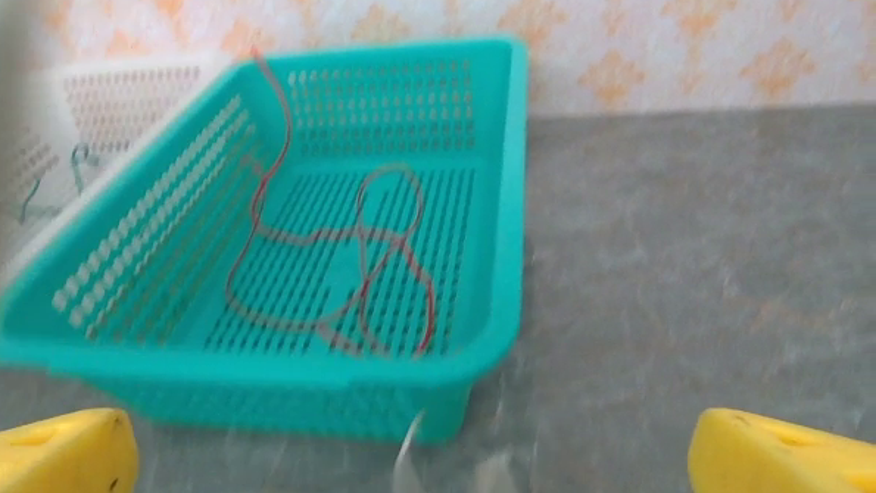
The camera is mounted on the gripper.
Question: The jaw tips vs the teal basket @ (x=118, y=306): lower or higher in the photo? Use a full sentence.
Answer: The jaw tips are lower in the photo.

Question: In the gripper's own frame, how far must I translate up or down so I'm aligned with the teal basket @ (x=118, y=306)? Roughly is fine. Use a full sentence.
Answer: The up/down move of the end effector in its own frame that lines it up with the teal basket @ (x=118, y=306) is 13 cm down.

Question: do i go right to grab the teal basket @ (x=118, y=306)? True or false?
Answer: false

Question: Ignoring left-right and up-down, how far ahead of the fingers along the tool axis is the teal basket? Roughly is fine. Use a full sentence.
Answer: Moving straight along its axis, the tool tip reaches the level of the teal basket after 22 cm.

